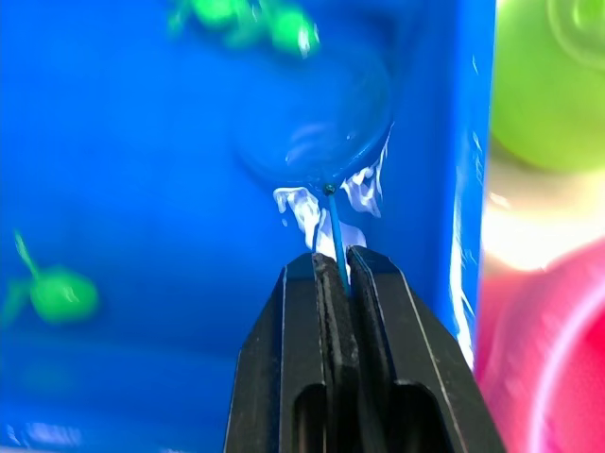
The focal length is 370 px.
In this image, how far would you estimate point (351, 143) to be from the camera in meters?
0.147

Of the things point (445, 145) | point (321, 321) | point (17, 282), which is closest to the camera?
point (321, 321)

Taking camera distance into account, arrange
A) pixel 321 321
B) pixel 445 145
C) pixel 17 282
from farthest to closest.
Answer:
pixel 17 282
pixel 445 145
pixel 321 321

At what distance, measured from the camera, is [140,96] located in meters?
0.158

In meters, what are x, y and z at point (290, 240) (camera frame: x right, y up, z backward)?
(-0.005, -0.006, -0.144)

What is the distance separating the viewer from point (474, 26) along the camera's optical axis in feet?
0.348

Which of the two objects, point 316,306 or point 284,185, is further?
point 284,185

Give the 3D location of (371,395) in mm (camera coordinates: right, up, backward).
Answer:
(11, -28, -61)

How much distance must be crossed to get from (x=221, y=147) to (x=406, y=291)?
10.9 cm

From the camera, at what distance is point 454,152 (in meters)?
0.094

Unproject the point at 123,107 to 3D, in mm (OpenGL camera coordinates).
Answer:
(-77, 51, -158)

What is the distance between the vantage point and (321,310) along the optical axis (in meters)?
0.068

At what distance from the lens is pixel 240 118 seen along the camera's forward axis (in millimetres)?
155

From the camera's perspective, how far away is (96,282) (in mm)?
141

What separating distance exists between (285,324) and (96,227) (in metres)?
0.117

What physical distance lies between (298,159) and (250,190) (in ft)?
0.076

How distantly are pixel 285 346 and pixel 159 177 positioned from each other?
11.4 cm

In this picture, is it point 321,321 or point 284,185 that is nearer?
point 321,321

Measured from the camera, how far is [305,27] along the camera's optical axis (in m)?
0.154

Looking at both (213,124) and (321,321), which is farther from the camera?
(213,124)

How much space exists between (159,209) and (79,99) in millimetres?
62

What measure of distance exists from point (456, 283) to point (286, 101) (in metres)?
0.105

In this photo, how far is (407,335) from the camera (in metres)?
0.062
